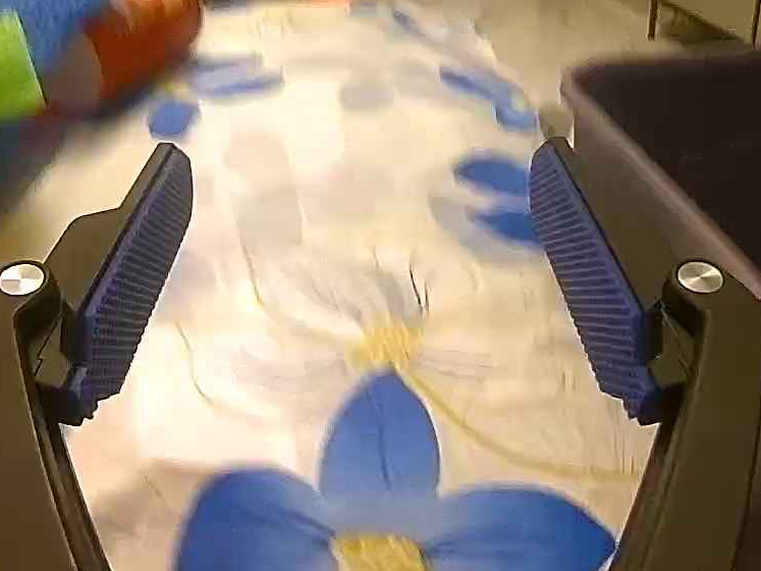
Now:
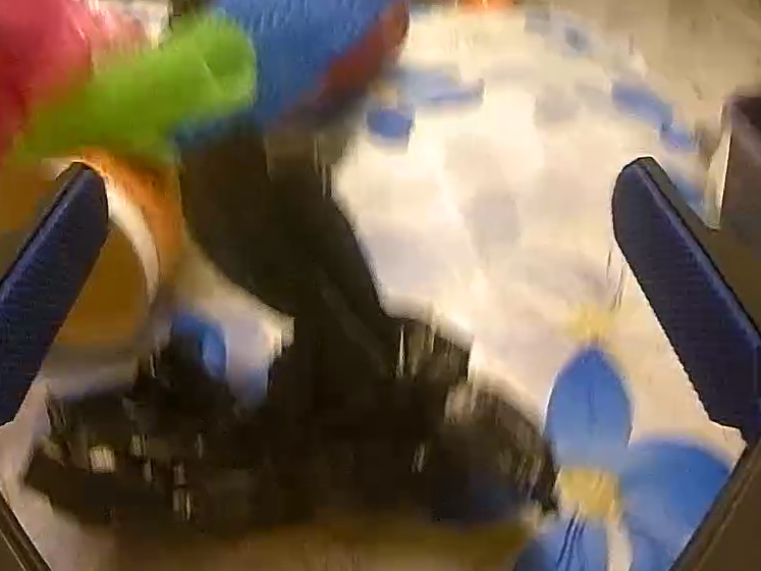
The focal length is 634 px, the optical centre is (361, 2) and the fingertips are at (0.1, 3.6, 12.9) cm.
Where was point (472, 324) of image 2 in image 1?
[232, 349]
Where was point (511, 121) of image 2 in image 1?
[311, 109]
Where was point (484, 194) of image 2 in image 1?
[263, 190]
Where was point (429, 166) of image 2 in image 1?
[207, 162]
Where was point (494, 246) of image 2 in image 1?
[268, 251]
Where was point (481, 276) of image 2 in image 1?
[249, 289]
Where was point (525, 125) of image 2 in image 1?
[327, 113]
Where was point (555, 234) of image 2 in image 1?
[349, 233]
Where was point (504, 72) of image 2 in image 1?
[315, 59]
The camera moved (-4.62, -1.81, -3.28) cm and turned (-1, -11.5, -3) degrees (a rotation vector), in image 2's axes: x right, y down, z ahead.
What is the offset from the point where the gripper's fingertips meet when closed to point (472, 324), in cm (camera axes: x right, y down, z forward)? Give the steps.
Same point in image 1: (232, 349)
Lens distortion: too large to triangulate
Estimated depth ≈ 18.7 cm
Right of the camera ≈ 3.7 cm
Down from the camera ≈ 10.6 cm
From the fingertips = (right, down, depth) - fingertips = (3.7, 10.6, 18.7) - (0.1, 3.6, 12.9) = (3.6, 7.0, 5.8) cm
Between the fingers? no
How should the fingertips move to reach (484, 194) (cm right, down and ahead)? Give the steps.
Same point in image 1: (263, 190)
Lens distortion: too large to triangulate
Estimated depth ≈ 25.6 cm
Right of the camera ≈ 5.2 cm
Down from the camera ≈ 8.1 cm
From the fingertips = (right, down, depth) - fingertips = (5.2, 8.1, 25.6) - (0.1, 3.6, 12.9) = (5.1, 4.5, 12.7) cm
Between the fingers? no
